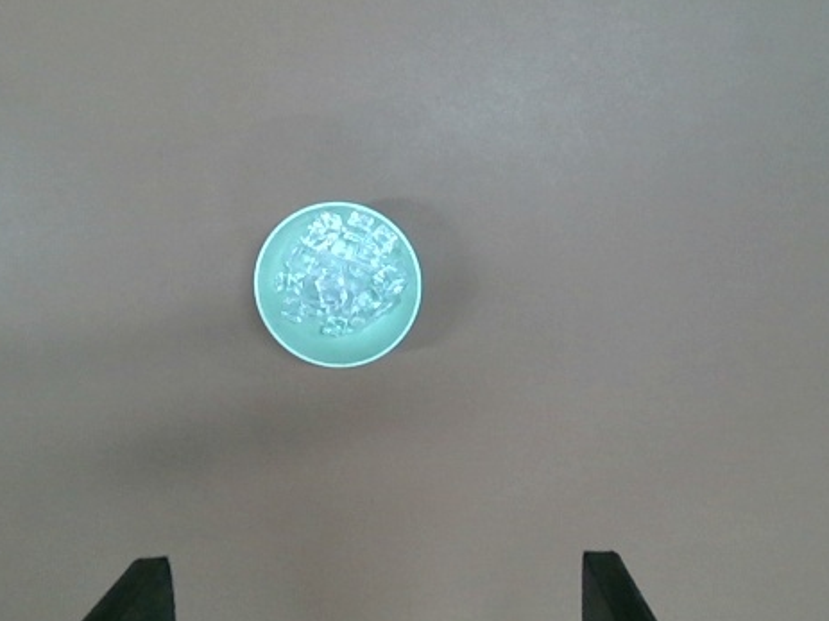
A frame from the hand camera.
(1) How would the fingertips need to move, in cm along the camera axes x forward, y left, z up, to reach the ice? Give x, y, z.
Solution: 42.0, 5.9, 9.3
